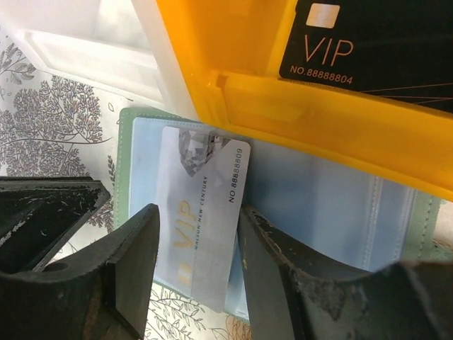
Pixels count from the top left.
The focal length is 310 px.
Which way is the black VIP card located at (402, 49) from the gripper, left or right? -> right
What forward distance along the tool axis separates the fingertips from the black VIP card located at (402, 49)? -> roughly 23 mm
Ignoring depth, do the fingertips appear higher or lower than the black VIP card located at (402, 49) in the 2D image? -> lower
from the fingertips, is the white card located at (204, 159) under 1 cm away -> no
